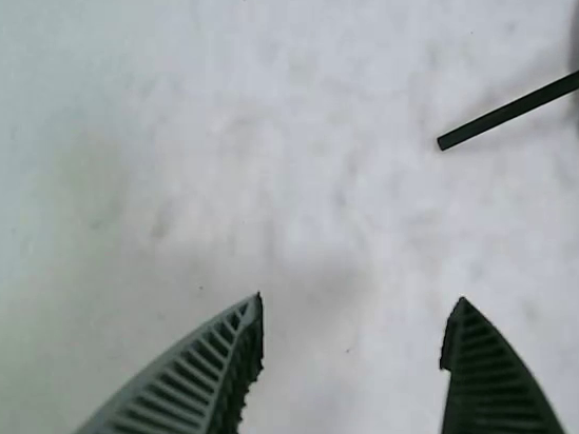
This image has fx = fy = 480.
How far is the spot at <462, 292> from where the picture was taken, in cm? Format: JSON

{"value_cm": 14}

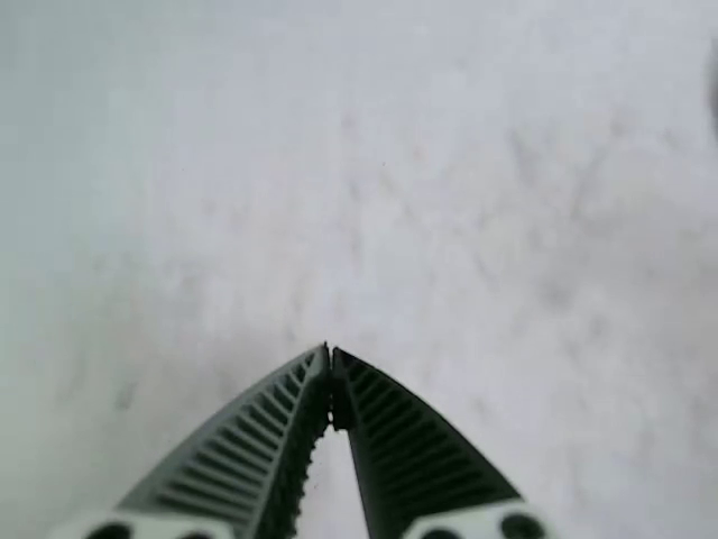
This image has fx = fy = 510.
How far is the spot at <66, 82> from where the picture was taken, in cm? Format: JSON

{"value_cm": 22}

